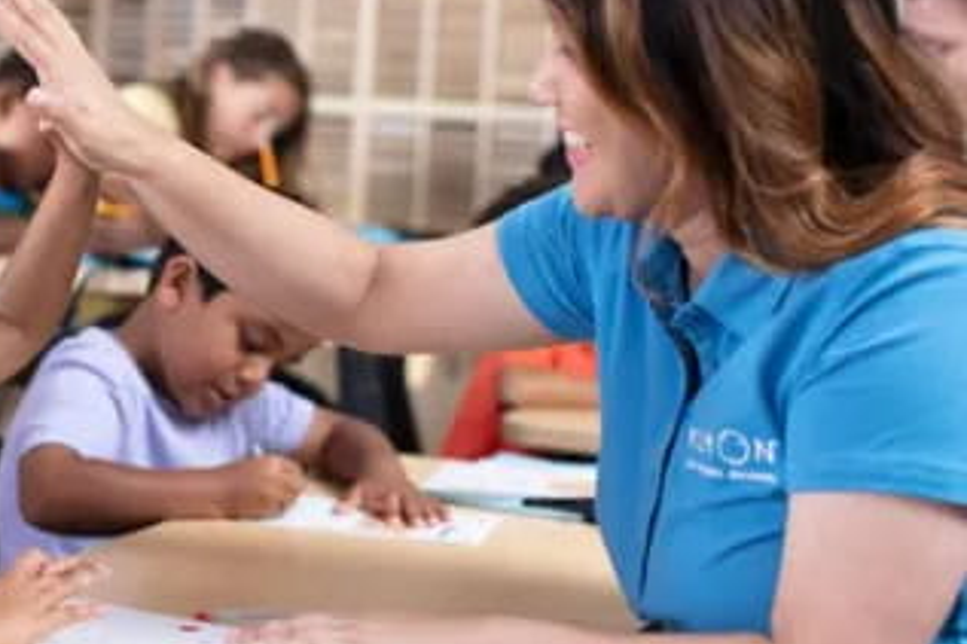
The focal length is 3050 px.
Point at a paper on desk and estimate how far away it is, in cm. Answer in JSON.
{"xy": [370, 526], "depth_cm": 270.1}
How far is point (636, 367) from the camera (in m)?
2.291
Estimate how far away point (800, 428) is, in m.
2.063
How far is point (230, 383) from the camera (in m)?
2.924
